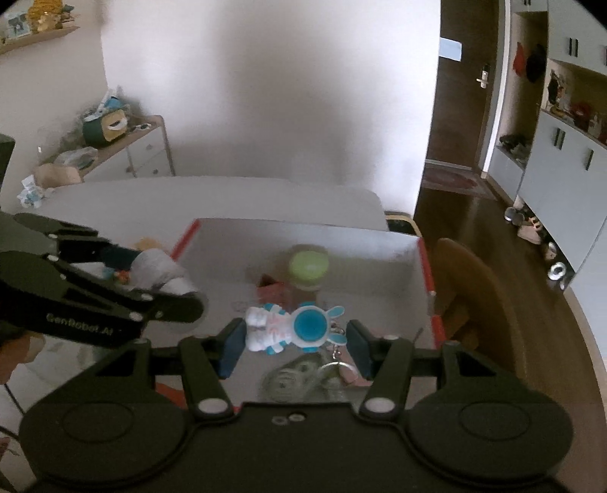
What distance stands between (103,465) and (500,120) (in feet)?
10.546

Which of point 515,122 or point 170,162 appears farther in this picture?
point 515,122

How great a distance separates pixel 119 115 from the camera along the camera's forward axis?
3.191 feet

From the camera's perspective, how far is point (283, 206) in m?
0.558

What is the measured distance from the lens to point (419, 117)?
1.066m

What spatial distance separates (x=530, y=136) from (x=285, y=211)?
2.806 meters

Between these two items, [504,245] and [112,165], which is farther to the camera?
[504,245]

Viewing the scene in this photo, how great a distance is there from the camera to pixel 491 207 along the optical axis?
2.125 meters

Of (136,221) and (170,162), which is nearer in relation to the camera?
(136,221)

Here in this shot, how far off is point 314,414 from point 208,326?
1.035 ft

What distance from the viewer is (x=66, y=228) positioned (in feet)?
0.512

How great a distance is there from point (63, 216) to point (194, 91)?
32.97 inches

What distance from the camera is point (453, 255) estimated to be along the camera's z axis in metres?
0.434

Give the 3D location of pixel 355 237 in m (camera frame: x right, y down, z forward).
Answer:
(0.063, -0.027, 0.326)

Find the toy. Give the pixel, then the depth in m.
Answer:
(294, 329), 0.134 m

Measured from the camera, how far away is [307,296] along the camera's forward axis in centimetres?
32.0

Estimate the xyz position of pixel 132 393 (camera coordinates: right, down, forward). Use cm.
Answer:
(-4.1, 3.2, 5.5)

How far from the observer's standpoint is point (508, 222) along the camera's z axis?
6.474 ft
